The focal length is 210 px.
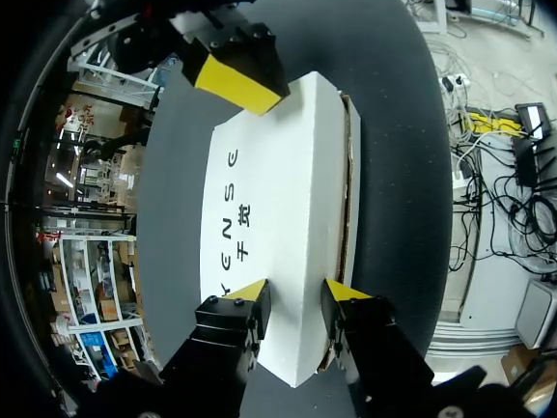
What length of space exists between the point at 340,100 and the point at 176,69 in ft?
2.288

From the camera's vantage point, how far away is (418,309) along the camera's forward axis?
11.3 centimetres

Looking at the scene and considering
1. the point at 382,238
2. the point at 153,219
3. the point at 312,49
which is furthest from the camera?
the point at 153,219

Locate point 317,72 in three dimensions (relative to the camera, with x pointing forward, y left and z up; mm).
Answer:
(104, -22, 84)

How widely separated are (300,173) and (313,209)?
0.021 metres

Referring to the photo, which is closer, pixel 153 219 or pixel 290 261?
pixel 290 261

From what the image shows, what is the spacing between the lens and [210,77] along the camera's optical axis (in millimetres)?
77

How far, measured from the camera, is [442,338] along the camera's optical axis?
529 millimetres

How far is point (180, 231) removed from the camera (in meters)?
0.331

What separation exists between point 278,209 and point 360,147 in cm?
9.0

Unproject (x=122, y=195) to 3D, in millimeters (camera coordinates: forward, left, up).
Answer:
(4028, 3978, 339)

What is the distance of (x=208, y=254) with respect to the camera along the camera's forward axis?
18.3cm

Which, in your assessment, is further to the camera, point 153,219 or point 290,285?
point 153,219

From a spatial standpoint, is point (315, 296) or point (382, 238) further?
point (382, 238)

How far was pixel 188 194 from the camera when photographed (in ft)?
1.041

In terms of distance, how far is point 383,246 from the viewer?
0.448 ft

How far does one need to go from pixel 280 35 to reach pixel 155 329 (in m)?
0.791

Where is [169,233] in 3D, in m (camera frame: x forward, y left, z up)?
(0.363, 0.218, -0.047)

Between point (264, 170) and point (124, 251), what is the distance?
2.779 meters

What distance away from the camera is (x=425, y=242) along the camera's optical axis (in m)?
0.117

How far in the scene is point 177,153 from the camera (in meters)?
0.369

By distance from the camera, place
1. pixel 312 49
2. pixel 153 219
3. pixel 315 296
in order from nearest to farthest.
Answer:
pixel 315 296 → pixel 312 49 → pixel 153 219

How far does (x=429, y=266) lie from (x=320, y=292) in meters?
0.084
